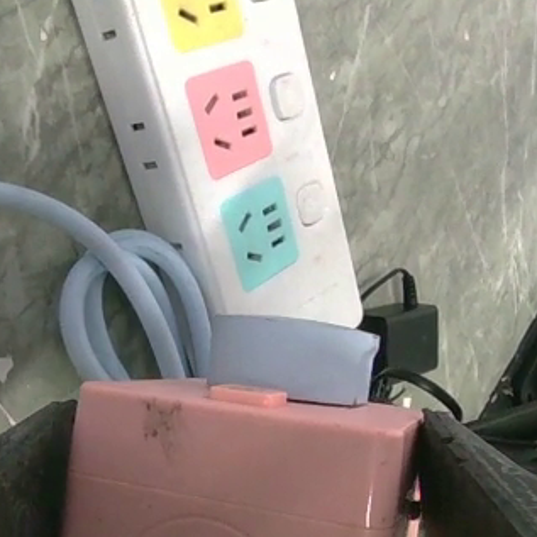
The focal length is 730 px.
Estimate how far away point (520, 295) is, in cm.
51.7
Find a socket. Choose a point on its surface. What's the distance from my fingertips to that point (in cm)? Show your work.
Where the fingertips would meet: pixel (250, 421), depth ≈ 14.9 cm
Socket: pixel (226, 102), depth ≈ 24.7 cm
Forward = object depth - fingertip depth = 24.7 - 14.9 = 9.8 cm
Right of the fingertips ≈ -1.2 cm
Down from the fingertips ≈ -9.6 cm
Straight-line distance = √(forward² + right² + down²) = √(9.8² + (-1.2)² + (-9.6)²) = 13.8 cm
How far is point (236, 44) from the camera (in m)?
0.25
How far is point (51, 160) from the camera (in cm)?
23.6
